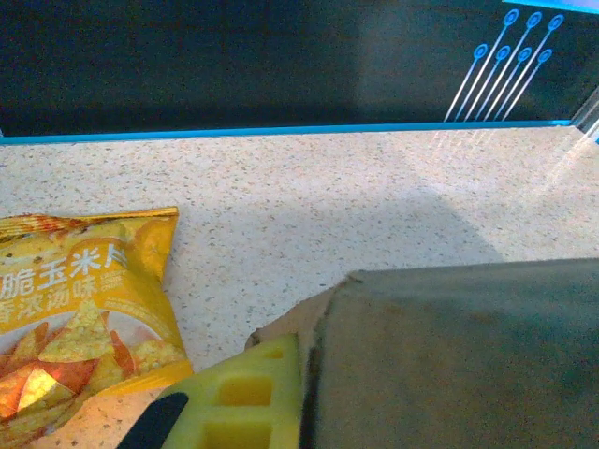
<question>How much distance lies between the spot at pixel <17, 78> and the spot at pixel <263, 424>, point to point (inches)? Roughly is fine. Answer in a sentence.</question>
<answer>A straight line from the spot at pixel <17, 78> to the spot at pixel <263, 424> would be 14 inches long.</answer>
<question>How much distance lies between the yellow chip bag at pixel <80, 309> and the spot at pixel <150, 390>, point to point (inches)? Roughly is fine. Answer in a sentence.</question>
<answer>A straight line from the yellow chip bag at pixel <80, 309> to the spot at pixel <150, 390> would be 2 inches long.</answer>
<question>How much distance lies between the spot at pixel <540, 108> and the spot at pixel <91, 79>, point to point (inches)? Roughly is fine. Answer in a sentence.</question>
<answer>A straight line from the spot at pixel <540, 108> to the spot at pixel <91, 79> would be 23 inches long.</answer>
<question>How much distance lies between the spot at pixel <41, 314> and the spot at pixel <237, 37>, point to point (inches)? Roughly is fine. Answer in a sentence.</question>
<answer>A straight line from the spot at pixel <41, 314> to the spot at pixel <237, 37> would be 11 inches long.</answer>
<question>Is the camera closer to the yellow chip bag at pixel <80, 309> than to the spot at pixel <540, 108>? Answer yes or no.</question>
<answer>yes</answer>
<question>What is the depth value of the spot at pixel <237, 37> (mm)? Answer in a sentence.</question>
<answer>The camera sees the spot at pixel <237, 37> at a depth of 331 millimetres.</answer>
